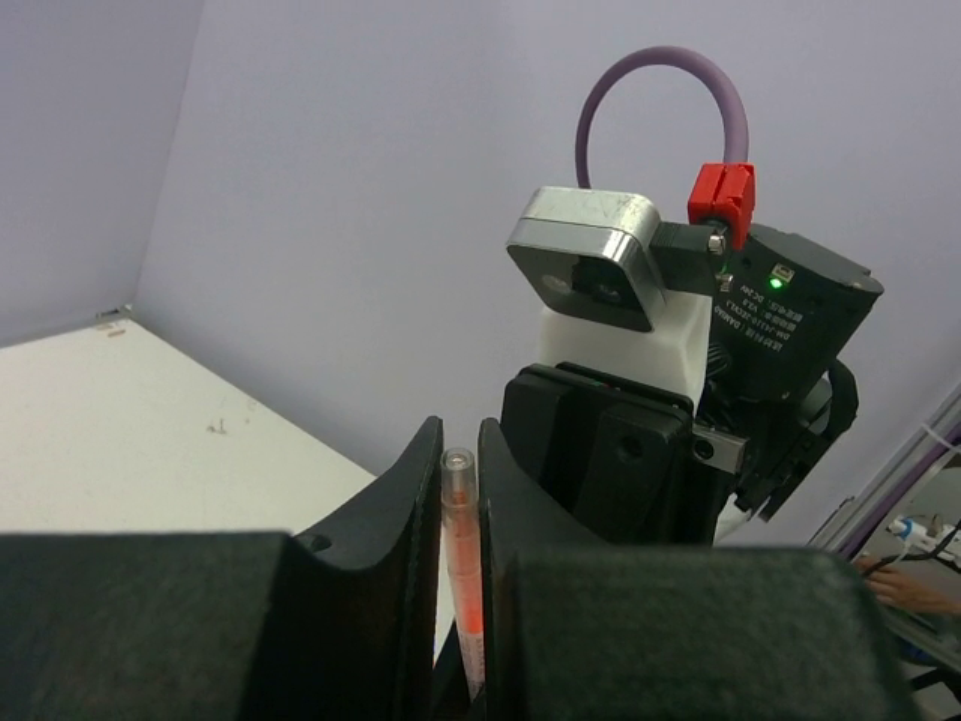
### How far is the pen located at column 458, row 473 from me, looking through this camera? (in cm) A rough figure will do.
13cm

